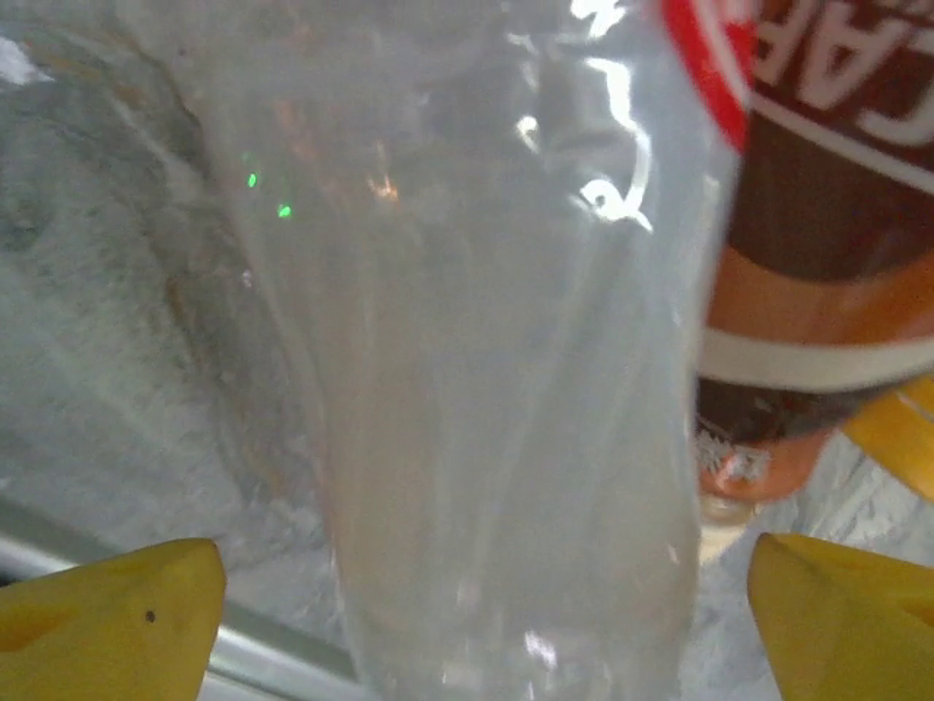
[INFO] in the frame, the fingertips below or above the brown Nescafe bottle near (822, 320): Below
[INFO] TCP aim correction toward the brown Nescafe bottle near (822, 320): Right by 4.3 centimetres, up by 4.4 centimetres
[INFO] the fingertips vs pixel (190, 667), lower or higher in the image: Higher
